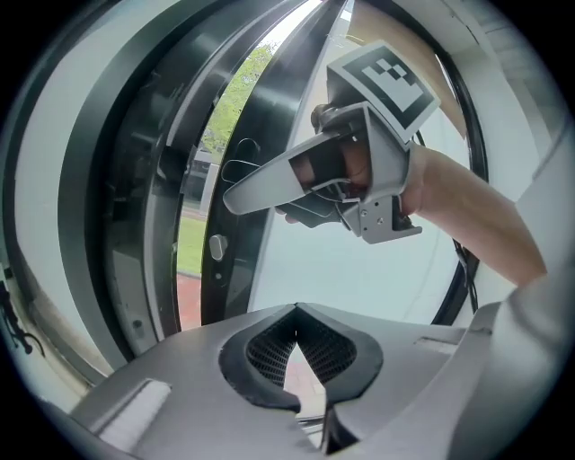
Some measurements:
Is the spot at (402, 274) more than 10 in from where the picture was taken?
yes
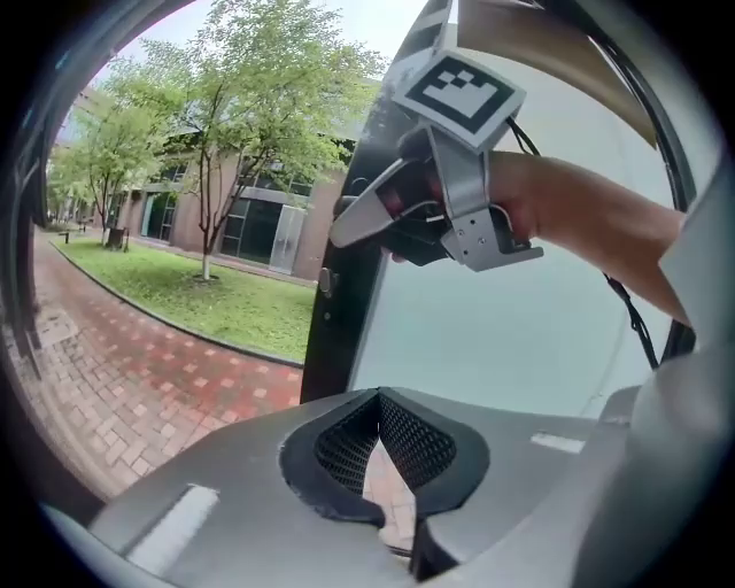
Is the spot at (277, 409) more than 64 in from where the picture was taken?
no
